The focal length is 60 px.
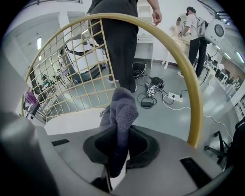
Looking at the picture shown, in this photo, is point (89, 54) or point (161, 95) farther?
point (89, 54)

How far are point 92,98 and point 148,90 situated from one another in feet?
2.962

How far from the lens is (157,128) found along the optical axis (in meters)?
0.501

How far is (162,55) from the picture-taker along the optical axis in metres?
1.295

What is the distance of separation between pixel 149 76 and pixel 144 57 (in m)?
0.972

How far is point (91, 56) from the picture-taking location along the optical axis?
113.6 cm

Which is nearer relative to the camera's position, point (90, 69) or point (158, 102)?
point (158, 102)

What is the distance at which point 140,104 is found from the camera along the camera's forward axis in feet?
2.337

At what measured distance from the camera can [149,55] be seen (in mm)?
1475

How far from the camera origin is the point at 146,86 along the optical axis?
81.0 centimetres

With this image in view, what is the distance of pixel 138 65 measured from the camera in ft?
3.960

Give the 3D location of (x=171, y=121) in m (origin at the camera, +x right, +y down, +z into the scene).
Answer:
(0.545, 0.284, 0.509)

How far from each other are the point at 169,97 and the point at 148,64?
1.236 m

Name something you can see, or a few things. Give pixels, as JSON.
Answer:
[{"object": "cloth", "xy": [122, 111]}]

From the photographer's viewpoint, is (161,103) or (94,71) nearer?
(161,103)

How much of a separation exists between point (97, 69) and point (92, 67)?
0.404 ft

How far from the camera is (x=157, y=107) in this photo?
2.139ft

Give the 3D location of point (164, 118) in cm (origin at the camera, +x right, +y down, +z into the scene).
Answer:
(47.1, 25.1, 55.0)
